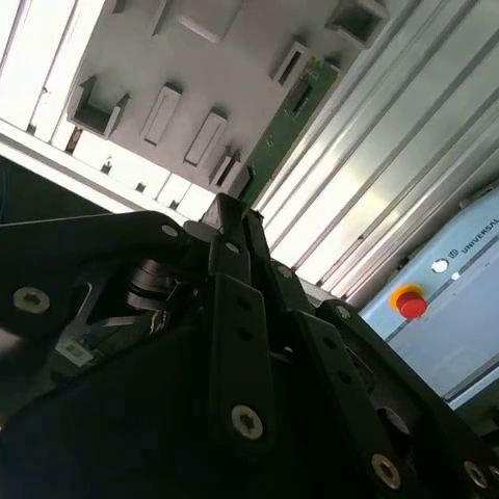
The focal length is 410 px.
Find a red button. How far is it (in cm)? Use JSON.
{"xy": [411, 303], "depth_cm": 43.3}
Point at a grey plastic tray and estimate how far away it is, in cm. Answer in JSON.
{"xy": [186, 62], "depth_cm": 35.9}
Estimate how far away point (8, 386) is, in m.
0.067
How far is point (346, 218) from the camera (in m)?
0.450
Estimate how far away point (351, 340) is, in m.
0.112
